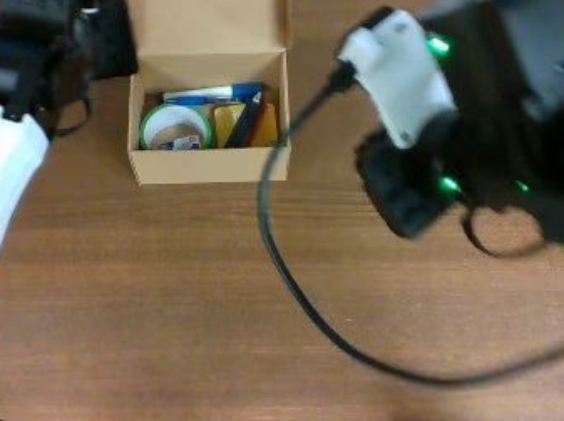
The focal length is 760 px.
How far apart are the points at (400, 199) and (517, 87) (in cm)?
12.8
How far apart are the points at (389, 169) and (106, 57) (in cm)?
29.2
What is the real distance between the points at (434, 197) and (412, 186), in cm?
1.5
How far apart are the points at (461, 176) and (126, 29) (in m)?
0.331
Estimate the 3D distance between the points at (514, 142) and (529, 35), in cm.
6.1
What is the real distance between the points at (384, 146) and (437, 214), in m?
0.059
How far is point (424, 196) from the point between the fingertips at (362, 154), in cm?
10.2
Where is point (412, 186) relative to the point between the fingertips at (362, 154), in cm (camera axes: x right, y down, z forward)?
1.7, 2.4, -9.8
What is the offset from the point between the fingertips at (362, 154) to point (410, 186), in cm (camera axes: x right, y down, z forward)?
1.6, 2.4, -9.9
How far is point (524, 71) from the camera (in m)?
0.352
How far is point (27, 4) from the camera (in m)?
0.516
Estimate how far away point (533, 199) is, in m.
0.360
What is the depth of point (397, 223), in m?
0.475
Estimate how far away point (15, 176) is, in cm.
47.1
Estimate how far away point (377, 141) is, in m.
0.489
